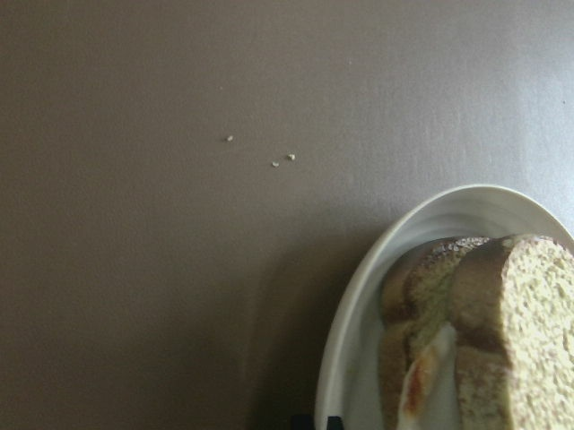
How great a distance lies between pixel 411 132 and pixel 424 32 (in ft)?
0.201

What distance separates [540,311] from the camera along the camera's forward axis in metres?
0.154

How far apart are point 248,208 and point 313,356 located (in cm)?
6.6

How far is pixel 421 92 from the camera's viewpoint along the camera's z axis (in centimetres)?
22.1

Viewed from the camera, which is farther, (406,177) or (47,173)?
(406,177)

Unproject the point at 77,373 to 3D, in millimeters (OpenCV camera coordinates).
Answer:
(-66, 49, 131)

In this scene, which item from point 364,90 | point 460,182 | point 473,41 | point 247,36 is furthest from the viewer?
point 473,41

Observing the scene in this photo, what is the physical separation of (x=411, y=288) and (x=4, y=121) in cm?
15.3

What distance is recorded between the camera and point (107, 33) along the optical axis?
0.149m

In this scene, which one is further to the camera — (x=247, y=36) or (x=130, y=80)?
(x=247, y=36)

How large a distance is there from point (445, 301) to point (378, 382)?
0.131ft

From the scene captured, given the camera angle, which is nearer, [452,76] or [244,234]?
[244,234]

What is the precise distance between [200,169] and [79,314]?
6.5 cm

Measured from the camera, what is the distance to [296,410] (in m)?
0.164

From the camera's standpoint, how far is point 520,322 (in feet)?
0.475

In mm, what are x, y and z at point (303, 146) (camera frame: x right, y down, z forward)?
(7, -31, 182)

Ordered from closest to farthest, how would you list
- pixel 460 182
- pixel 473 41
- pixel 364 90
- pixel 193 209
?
pixel 193 209
pixel 364 90
pixel 460 182
pixel 473 41

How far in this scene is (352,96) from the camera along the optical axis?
0.199 metres

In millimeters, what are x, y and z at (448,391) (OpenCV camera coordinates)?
(54, 58, 140)

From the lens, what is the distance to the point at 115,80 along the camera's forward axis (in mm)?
148

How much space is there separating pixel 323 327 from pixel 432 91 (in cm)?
14.1

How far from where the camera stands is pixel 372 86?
8.10 inches

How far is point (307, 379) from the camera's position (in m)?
0.168
